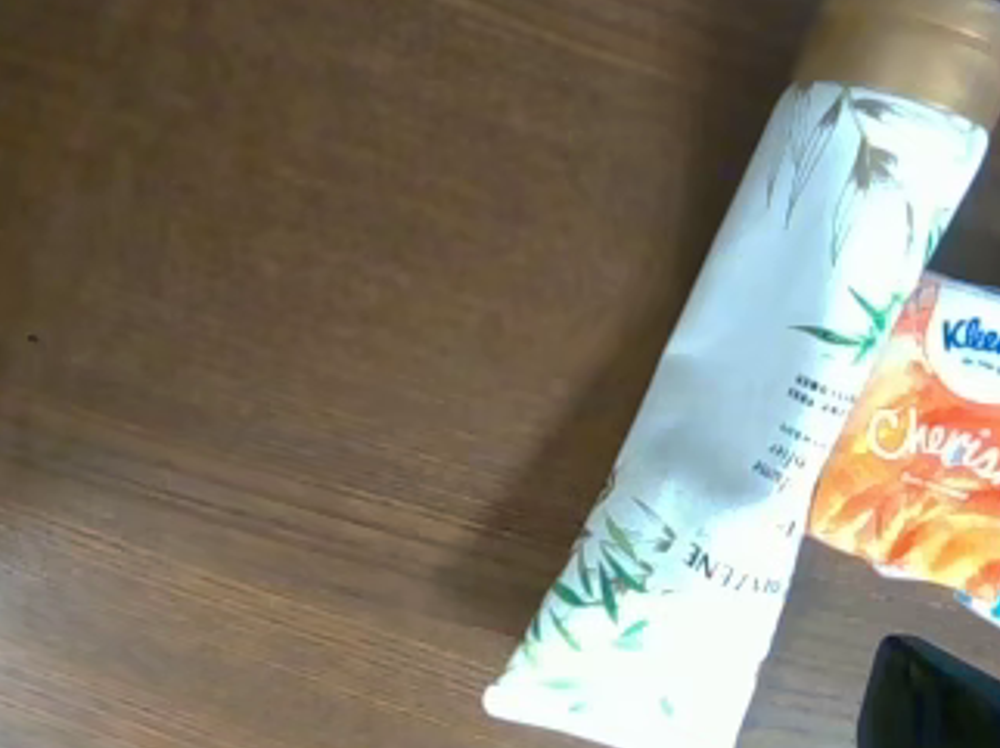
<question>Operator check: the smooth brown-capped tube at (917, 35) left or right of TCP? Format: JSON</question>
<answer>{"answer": "right"}</answer>
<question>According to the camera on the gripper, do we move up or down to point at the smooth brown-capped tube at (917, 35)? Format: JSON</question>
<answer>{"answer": "up"}</answer>
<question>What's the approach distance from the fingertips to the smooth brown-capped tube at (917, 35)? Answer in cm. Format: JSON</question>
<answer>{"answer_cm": 16.8}</answer>
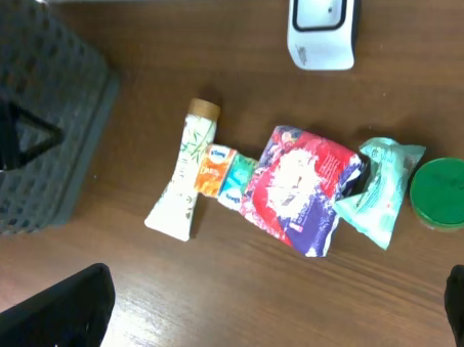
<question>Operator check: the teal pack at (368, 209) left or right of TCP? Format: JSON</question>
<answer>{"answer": "right"}</answer>
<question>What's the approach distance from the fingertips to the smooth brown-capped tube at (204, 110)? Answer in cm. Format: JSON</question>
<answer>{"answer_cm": 41.8}</answer>
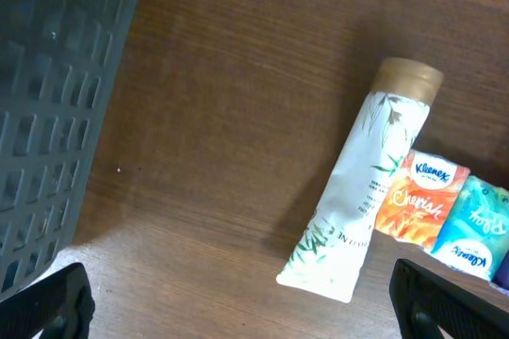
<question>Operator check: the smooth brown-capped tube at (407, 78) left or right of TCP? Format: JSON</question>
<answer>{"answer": "right"}</answer>
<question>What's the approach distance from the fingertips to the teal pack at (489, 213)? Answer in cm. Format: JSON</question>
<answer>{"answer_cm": 13.4}</answer>
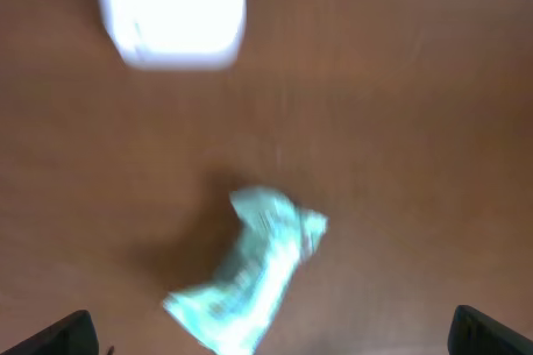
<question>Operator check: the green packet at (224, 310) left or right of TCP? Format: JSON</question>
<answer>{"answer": "left"}</answer>
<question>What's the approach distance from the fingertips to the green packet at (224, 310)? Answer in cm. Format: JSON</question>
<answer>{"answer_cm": 10.3}</answer>
